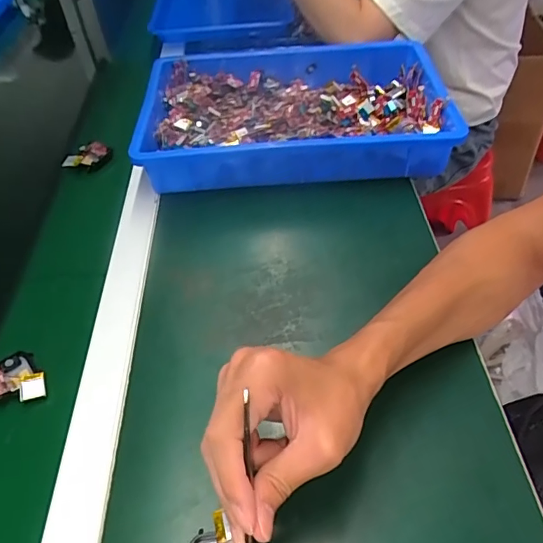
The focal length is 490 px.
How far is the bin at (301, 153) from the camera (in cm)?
63.8
